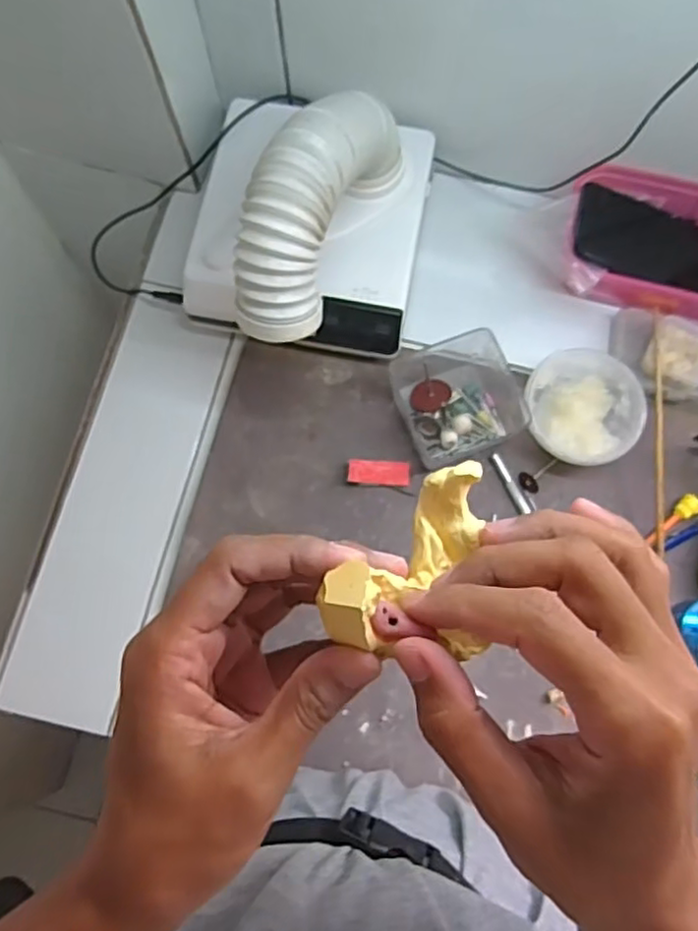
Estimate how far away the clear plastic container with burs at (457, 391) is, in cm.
58.1
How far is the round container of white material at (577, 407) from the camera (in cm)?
58.4
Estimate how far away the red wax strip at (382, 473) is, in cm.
59.0
